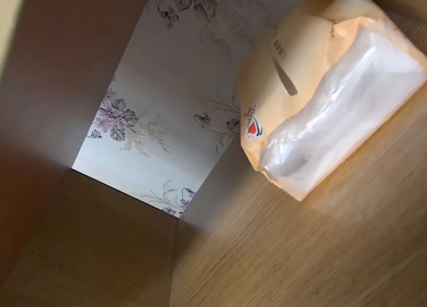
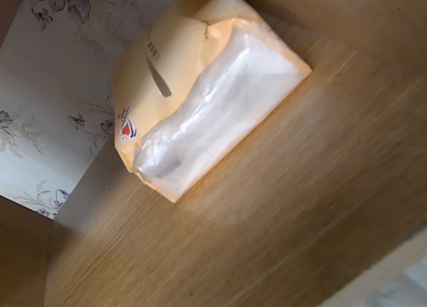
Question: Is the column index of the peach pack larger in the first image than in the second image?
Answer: yes

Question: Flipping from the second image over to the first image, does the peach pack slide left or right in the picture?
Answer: right

